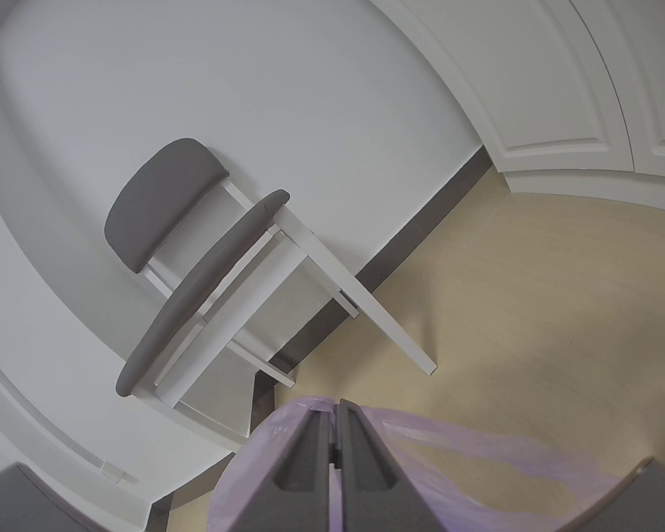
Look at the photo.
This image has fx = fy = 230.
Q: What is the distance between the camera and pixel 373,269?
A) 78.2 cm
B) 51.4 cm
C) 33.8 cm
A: A)
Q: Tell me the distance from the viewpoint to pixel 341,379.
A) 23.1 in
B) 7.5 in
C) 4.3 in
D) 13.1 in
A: A)
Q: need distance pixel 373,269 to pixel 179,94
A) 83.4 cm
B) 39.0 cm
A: A)
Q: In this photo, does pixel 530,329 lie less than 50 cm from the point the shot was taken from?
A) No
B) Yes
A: B)
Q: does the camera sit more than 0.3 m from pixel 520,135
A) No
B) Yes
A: B)
